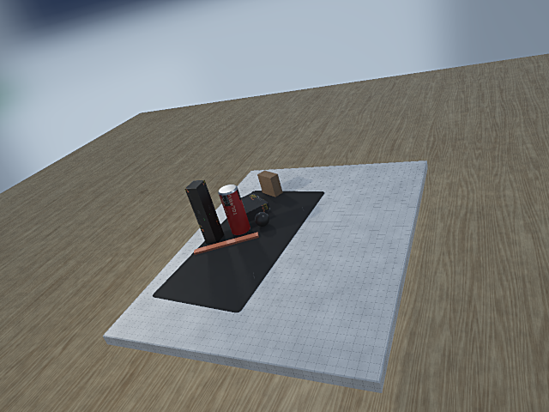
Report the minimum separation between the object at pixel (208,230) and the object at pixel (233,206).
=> 2.3 centimetres
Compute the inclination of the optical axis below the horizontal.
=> 28°
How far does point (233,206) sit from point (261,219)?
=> 8.6 centimetres
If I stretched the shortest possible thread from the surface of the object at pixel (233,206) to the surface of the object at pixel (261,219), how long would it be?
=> 1.7 centimetres
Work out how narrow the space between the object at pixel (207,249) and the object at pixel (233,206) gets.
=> 1.3 centimetres
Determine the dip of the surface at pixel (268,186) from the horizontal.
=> 89°
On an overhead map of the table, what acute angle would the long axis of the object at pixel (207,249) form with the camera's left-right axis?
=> 6°
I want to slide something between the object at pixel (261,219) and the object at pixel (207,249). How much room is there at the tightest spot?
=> 2.5 centimetres
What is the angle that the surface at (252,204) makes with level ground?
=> 1°
